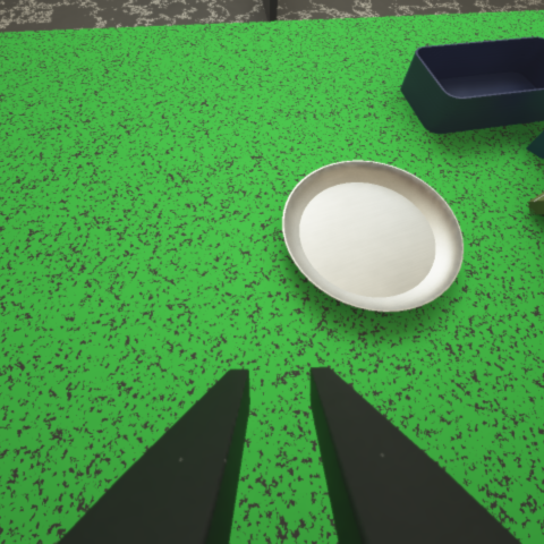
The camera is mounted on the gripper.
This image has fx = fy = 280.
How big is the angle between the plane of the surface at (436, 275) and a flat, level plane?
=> 30 deg.
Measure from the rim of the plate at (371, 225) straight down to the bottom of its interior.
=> 1.3 cm.
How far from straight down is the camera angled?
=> 26 deg.
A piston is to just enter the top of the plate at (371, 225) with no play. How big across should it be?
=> 14.8 cm.
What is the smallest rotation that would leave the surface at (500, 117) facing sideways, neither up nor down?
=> 0 deg.
